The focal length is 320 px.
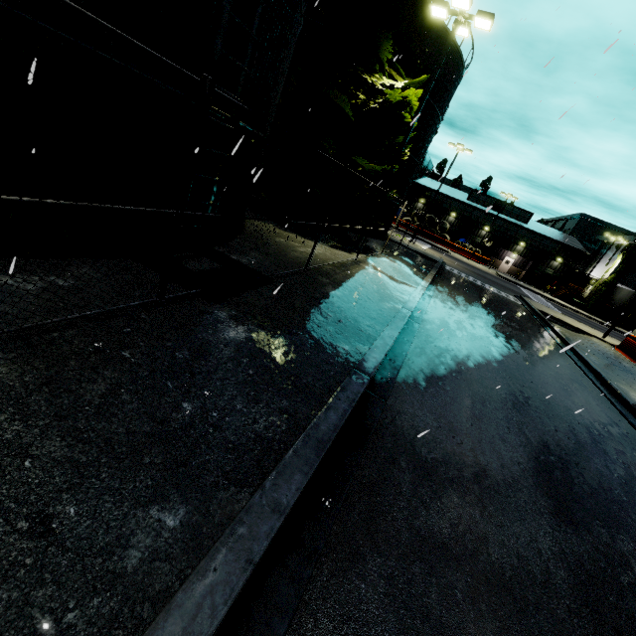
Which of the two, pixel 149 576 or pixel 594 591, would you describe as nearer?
pixel 149 576

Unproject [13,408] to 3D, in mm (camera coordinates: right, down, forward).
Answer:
(-2675, 799, 2793)

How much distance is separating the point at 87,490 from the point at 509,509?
15.8 ft

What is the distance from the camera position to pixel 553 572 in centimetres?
357

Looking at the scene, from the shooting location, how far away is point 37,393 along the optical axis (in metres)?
3.03

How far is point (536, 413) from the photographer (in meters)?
7.30

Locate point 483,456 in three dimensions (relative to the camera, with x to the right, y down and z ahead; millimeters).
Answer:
(2610, 2186, 5016)

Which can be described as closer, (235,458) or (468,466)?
(235,458)

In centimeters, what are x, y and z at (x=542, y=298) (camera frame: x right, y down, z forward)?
(2742, -237, 3891)

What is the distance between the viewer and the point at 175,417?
3.59 meters

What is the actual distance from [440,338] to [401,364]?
3405 millimetres

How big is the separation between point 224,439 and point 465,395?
521 centimetres

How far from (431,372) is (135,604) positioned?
20.5 ft

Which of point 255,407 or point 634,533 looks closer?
point 255,407

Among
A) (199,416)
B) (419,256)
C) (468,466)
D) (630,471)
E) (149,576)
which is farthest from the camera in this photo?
(419,256)

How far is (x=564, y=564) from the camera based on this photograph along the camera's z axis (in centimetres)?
374

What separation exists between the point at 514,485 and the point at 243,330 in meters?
4.77

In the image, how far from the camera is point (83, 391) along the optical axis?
10.8 feet

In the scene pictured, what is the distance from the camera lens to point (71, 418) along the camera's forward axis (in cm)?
298

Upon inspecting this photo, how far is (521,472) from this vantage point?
5.04 metres

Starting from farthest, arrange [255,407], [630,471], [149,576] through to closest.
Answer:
[630,471], [255,407], [149,576]

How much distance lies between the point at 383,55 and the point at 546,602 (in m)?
17.2

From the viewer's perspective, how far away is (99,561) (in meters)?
2.33
